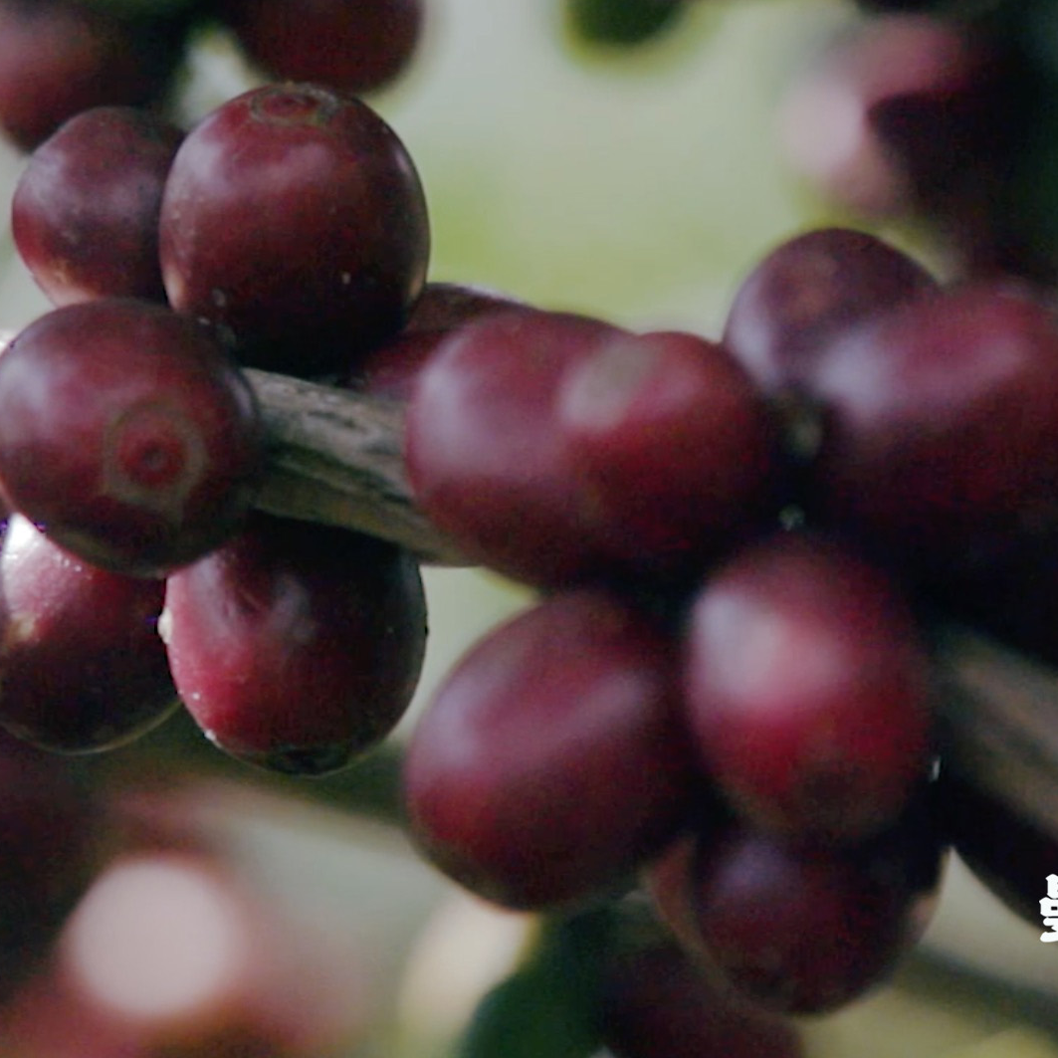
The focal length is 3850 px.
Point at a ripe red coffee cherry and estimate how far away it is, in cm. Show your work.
Location: (552, 753)
Endpoints: (474, 891), (639, 611)
Span in the image = √((639 − 474)² + (891 − 611)²) = 325 px
True span ≈ 1.5 cm
Depth = focal length × true span / span in the image = 3850 × 1.5 / 325 = 17.8 cm
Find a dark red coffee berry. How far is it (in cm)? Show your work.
Location: (122, 435)
Endpoints: (3, 351), (240, 517)
Span in the image = √((240 − 3)² + (517 − 351)²) = 289 px
True span ≈ 1.4 cm
Depth = focal length × true span / span in the image = 3850 × 1.4 / 289 = 18.7 cm
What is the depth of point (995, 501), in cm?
17.7
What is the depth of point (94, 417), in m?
0.183
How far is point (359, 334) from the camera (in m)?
0.197
